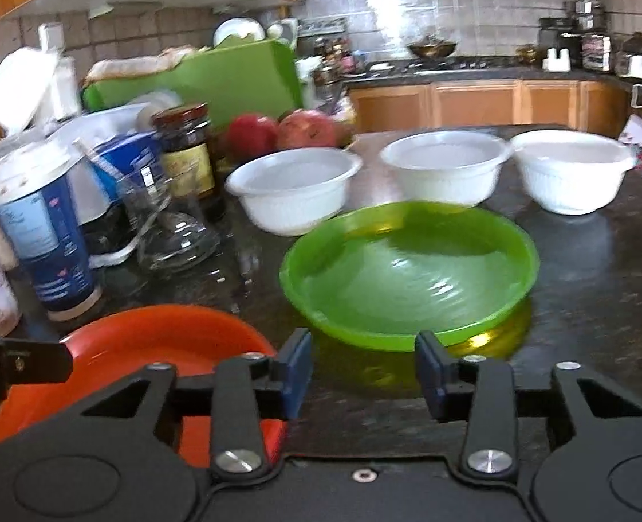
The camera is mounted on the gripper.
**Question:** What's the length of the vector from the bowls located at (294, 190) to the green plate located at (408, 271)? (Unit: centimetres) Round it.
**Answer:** 12 cm

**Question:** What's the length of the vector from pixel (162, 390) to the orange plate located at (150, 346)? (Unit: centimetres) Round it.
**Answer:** 23 cm

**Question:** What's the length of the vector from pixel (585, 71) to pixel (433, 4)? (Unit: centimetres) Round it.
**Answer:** 117 cm

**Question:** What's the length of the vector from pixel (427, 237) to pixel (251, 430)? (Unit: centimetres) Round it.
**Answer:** 32 cm

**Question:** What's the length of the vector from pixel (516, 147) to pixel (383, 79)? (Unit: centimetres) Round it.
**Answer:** 226 cm

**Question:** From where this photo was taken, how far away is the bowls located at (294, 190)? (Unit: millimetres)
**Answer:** 359 mm

